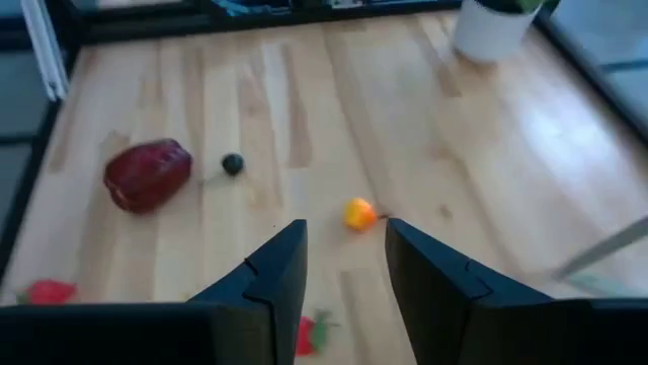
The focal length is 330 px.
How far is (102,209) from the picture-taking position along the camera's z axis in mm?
353

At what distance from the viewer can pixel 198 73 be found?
472mm

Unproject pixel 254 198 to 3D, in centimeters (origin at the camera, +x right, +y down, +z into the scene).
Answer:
(-7.5, 2.0, 36.3)

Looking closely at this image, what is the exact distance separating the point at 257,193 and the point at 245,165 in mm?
41

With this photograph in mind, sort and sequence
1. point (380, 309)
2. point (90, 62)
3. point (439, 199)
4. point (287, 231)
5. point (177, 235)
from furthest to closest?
1. point (90, 62)
2. point (439, 199)
3. point (177, 235)
4. point (380, 309)
5. point (287, 231)

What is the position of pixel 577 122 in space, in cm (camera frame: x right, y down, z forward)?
(33.4, -7.6, 42.7)

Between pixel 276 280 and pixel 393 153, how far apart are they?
349mm

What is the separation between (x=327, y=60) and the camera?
0.49 m

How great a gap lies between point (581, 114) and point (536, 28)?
0.621 feet

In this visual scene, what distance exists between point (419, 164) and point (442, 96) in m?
0.12

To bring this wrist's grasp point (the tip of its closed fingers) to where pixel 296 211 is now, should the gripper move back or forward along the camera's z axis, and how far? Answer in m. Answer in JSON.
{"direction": "forward", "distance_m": 0.246}

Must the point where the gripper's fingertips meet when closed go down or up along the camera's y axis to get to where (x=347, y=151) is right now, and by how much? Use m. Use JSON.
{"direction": "up", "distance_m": 0.053}

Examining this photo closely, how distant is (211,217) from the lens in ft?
1.15

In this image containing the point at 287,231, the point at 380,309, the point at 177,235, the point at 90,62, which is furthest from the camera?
the point at 90,62

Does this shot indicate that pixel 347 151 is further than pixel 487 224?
Yes

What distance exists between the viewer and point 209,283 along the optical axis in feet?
1.02

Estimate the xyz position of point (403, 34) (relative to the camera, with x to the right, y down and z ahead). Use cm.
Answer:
(12.9, -23.1, 52.3)

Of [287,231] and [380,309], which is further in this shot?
[380,309]

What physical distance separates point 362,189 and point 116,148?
0.30 meters

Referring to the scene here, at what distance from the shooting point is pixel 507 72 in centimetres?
47.9

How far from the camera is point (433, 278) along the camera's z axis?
2.82 inches

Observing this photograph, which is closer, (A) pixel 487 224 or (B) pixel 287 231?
(B) pixel 287 231

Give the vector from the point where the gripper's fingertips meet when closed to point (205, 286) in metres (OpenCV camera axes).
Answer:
(-0.122, 0.082, 0.202)

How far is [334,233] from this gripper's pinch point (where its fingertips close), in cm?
23.5

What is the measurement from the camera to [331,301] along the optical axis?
12.02 inches

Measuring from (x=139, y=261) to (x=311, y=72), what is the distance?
32.3 cm

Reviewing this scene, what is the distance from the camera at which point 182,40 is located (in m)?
0.51
